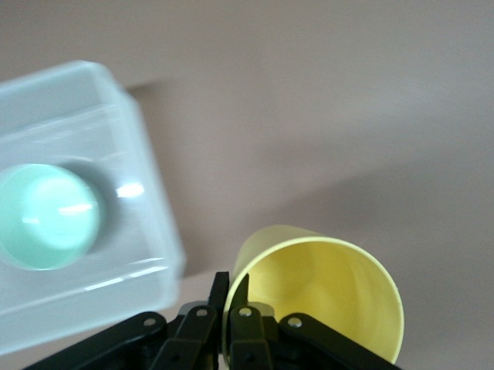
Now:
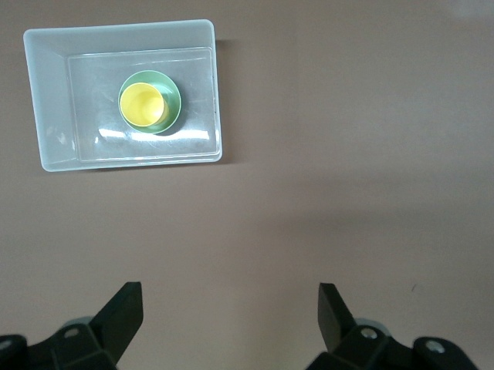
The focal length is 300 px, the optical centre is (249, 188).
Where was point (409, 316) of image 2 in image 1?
out of view
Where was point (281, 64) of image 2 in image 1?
[249, 98]
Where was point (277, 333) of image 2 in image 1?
out of view
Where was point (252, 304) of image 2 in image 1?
out of view
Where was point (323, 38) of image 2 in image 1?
[306, 42]
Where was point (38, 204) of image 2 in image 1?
out of view
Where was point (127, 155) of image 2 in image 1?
[39, 297]
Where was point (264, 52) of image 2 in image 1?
[216, 85]
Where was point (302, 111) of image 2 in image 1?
[300, 164]
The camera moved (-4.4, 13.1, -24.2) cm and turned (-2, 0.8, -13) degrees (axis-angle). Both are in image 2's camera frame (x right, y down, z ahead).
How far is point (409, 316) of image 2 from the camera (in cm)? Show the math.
Same point in image 1: out of view, so can't triangulate
Depth by eye ≈ 67.6 cm
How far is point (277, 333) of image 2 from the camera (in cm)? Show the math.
Same point in image 1: out of view, so can't triangulate
Depth by eye ≈ 67.5 cm
